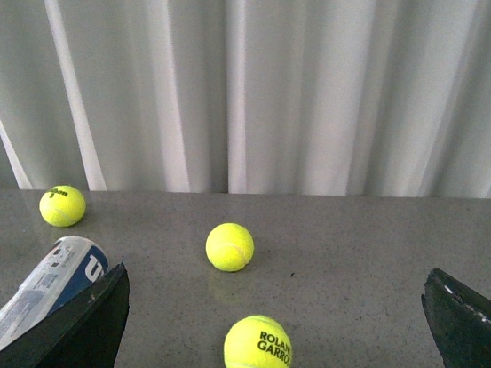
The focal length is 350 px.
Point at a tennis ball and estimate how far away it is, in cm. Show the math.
Location: (257, 352)
Edges: (226, 367), (288, 336)
Size in pixels = sqrt((288 - 226)**2 + (367 - 336)**2) = 69 px
True size ~ 6.7 cm
Distance from the camera = focal length * true size / size in pixels = 350 * 6.7 / 69 = 34.0 cm
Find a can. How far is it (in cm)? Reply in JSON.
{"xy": [75, 263], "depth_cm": 40.6}
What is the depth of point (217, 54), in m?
0.586
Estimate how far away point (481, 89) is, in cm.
61.8
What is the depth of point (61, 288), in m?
0.374
